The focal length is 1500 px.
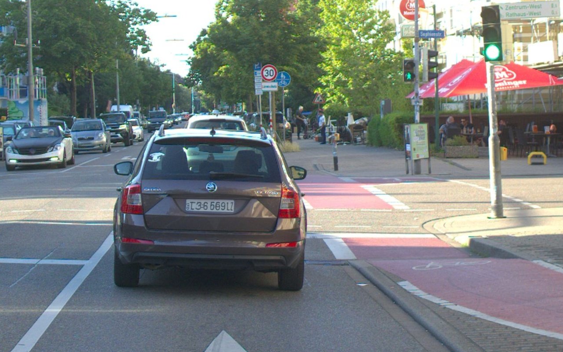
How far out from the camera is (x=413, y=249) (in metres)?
18.5

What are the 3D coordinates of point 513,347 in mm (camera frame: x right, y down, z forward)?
(1552, 1139, 10150)

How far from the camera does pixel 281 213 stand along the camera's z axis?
41.0ft

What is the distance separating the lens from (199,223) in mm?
12458

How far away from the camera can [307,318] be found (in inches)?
467

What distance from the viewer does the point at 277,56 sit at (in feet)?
189

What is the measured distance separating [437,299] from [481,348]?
2.89 meters

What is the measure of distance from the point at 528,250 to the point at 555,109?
1612 inches

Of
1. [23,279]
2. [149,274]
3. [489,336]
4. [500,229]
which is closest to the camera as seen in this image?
[489,336]

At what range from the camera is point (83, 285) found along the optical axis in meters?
13.8

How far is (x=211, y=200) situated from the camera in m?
12.4

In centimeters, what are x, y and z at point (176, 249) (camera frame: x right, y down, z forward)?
(-87, 60, 1243)

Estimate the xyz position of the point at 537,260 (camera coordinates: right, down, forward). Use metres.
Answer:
(2.60, 0.86, 15.40)

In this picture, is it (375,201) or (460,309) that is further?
(375,201)

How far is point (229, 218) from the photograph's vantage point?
40.9ft

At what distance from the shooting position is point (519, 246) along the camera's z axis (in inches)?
682

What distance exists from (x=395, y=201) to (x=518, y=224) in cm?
511

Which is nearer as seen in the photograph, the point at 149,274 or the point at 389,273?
the point at 149,274

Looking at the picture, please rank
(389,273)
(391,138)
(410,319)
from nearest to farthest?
(410,319) → (389,273) → (391,138)

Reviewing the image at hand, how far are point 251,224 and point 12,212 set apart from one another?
1212cm

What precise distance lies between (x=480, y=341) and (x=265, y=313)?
7.51 ft

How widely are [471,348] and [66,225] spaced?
37.0 feet

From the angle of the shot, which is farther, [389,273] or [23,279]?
[389,273]
